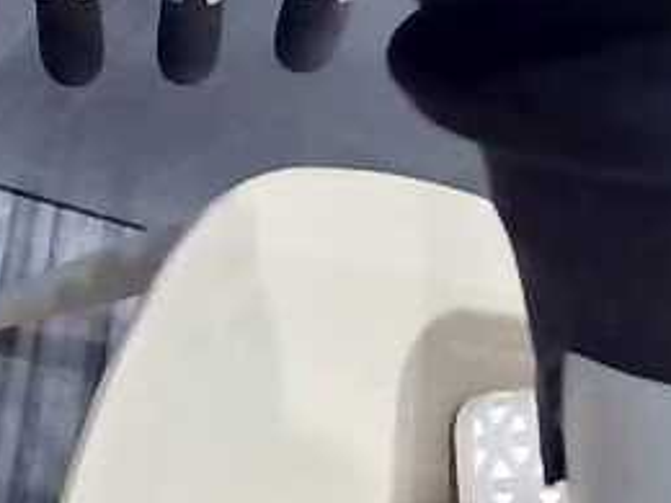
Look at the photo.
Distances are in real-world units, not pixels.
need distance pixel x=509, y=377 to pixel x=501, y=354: 0.9 centimetres
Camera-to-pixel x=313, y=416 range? 24.4 centimetres
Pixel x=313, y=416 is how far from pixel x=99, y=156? 39.3 centimetres
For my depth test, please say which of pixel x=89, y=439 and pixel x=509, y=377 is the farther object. pixel x=509, y=377
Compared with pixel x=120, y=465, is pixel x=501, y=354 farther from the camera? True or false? true
